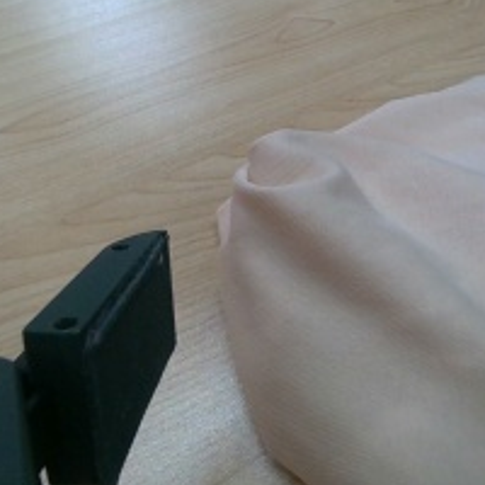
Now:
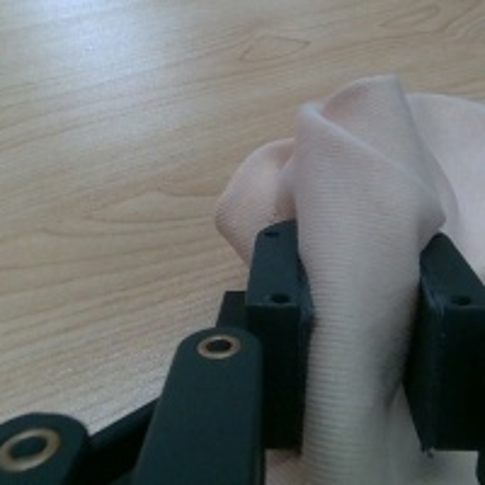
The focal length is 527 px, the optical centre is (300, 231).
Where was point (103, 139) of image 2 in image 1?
[170, 115]
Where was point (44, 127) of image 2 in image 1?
[122, 108]
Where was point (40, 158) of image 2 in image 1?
[123, 134]
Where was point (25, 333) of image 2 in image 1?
hidden
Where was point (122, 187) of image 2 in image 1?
[191, 153]
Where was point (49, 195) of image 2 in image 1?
[135, 162]
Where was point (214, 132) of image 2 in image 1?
[260, 104]
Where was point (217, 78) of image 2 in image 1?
[258, 58]
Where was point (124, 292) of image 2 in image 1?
[203, 233]
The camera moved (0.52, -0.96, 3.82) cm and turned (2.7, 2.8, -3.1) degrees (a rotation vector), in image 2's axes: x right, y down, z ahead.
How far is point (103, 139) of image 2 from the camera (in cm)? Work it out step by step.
Same point in image 1: (170, 115)
Lens distortion: small
With the camera's turn undone = (170, 115) rotated by (-2.7, -2.8, 3.1) degrees = (150, 132)
Disparity in x = 150 - 103 = 47 px
Pixels from centre = 150 - 300 = -150 px
Depth = (focal length · move right - pixels from centre · move ahead) / disparity = (527 · 0.52 - (-150) · 3.82) / 47 = (274.04 - (-573)) / 47 = 847.04 / 47 = 18.0 cm
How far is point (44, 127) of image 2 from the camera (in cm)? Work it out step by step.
Same point in image 1: (122, 108)
Lens distortion: small
With the camera's turn undone = (122, 108) rotated by (-2.7, -2.8, 3.1) degrees = (101, 122)
Disparity in x = 101 - 44 = 57 px
Pixels from centre = 101 - 300 = -199 px
Depth = (focal length · move right - pixels from centre · move ahead) / disparity = (527 · 0.52 - (-199) · 3.82) / 57 = (274.04 - (-760.18)) / 57 = 1034.22 / 57 = 18.1 cm
